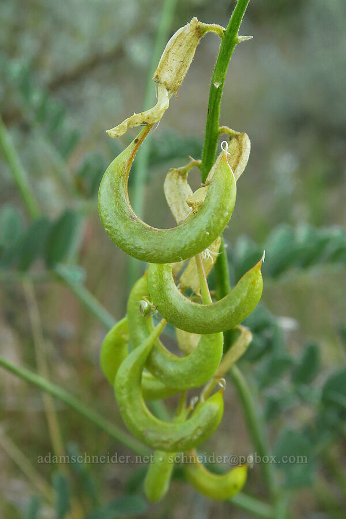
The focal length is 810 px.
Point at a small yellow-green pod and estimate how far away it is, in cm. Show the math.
Pixel: (163, 238)
Edge pixels: (98, 209), (230, 216)
Span in pixels = sqrt((230 - 98)^2 + (216 - 209)^2) = 132 px
Real span: about 2.0 cm
Depth = focal length * real span / span in pixels = 810 * 2.0 / 132 = 12.3 cm
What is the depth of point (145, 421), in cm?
14.9
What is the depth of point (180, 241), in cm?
12.2
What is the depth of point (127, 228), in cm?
12.5
